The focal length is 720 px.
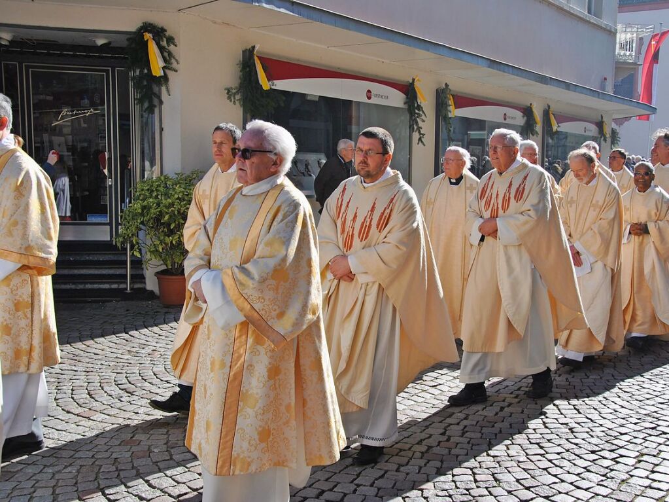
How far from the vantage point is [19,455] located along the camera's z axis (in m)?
4.50

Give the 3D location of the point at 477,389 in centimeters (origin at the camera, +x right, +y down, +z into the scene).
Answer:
(114, 110, 575)

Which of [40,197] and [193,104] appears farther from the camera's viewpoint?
[193,104]

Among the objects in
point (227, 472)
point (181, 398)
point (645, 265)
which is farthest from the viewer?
point (645, 265)

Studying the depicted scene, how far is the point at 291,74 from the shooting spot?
10969 mm

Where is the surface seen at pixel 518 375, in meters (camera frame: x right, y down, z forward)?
(1.55, 1.04, 6.04)

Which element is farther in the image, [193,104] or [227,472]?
[193,104]

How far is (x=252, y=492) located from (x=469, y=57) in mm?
10749

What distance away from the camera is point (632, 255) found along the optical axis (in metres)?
8.34

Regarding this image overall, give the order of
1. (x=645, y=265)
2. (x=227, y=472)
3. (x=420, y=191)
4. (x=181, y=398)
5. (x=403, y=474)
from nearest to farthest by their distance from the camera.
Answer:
(x=227, y=472)
(x=403, y=474)
(x=181, y=398)
(x=645, y=265)
(x=420, y=191)

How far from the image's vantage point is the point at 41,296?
4465 millimetres

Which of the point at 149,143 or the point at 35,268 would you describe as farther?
the point at 149,143

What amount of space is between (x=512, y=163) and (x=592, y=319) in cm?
221

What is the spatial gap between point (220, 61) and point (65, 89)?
2335 millimetres

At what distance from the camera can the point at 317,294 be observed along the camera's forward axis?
11.0 ft

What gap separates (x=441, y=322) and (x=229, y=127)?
6.93ft

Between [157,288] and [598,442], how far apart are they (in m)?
6.35

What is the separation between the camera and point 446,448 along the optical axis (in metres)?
4.75

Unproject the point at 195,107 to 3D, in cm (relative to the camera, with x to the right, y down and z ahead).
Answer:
(-186, -193, 965)

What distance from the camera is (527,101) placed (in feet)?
59.1

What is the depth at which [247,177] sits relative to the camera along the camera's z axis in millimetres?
3330

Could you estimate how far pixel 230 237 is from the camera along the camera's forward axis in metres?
3.30

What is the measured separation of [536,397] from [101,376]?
3.70 meters
